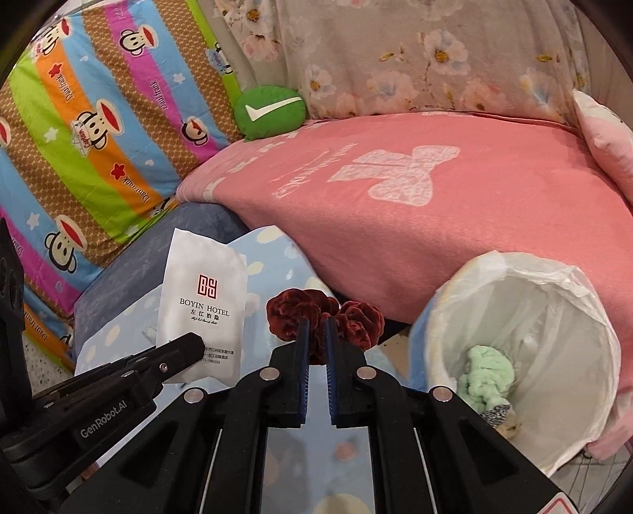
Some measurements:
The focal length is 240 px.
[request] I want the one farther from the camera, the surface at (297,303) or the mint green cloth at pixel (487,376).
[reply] The mint green cloth at pixel (487,376), by depth.
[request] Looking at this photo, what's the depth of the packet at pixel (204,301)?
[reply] It's 6.2 in away.
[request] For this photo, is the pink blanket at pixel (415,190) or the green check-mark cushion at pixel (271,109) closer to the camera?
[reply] The pink blanket, it seems.
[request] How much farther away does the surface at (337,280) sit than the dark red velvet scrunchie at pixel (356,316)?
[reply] The surface at (337,280) sits 14.5 in further back.
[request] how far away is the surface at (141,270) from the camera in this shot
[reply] Close to 23.7 in.
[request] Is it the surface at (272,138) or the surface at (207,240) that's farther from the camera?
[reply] The surface at (272,138) is the more distant one.
